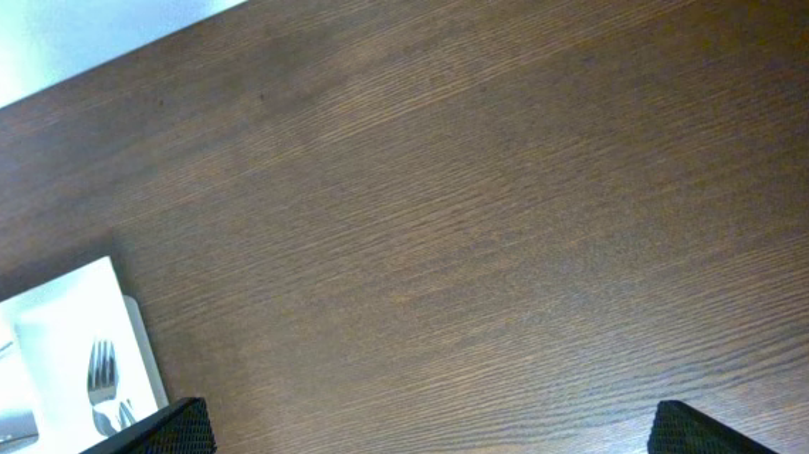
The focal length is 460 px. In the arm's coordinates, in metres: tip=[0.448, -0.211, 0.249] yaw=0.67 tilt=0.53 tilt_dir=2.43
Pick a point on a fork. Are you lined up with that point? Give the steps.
Fork: at (104, 366)
Where the gripper would land: (465, 331)
Offset right in the picture ≈ -0.284 m
Offset up in the picture ≈ -0.030 m
Picture right, in the arm's axes = (cos(yaw), sin(yaw)) = (cos(0.67), sin(0.67)) = (0.784, 0.621)
Picture up, in the arm's axes = (-sin(yaw), cos(yaw)) = (-0.621, 0.784)
Move = offset right × picture right + offset up × picture up = -0.284 × (0.784, 0.621) + (-0.030) × (-0.621, 0.784) = (-0.204, -0.200) m
Goal = tip + move = (0.448, -0.211) + (-0.204, -0.200) = (0.244, -0.411) m
Length of the move = √((-0.204)² + (-0.200)²) = 0.286 m
Lined up (within 0.02 m)? 0.286 ≥ 0.02, so no
